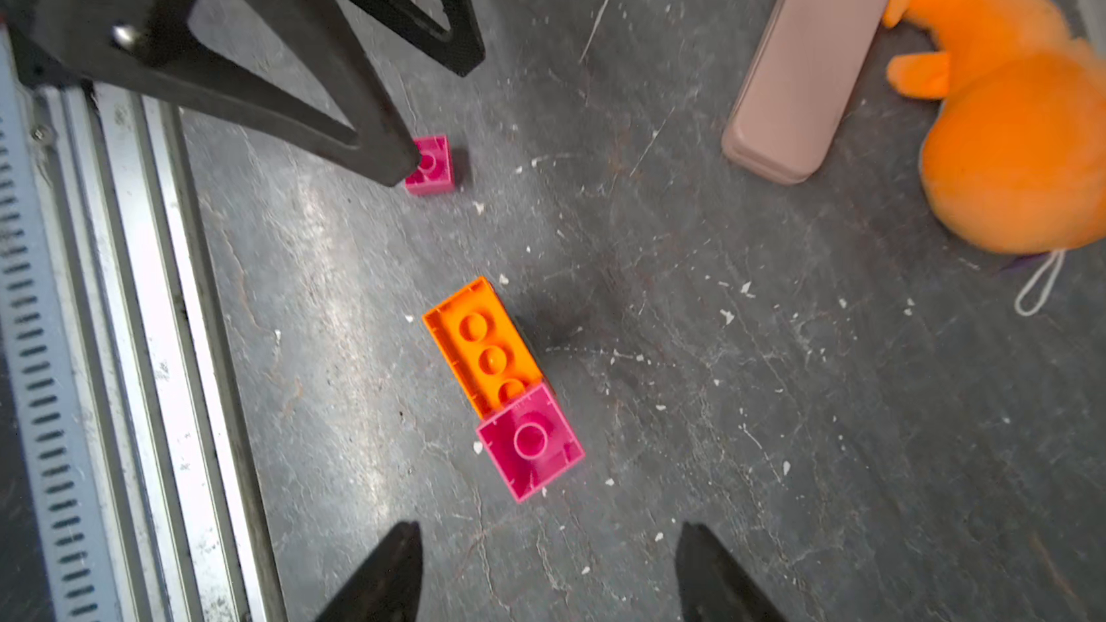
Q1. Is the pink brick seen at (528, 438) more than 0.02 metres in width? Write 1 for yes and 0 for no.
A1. 1

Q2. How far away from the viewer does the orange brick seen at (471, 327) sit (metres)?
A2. 0.195 metres from the camera.

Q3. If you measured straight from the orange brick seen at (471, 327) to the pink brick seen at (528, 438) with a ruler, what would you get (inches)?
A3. 2.0 inches

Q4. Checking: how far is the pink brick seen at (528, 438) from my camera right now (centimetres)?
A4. Close to 17.6 centimetres.

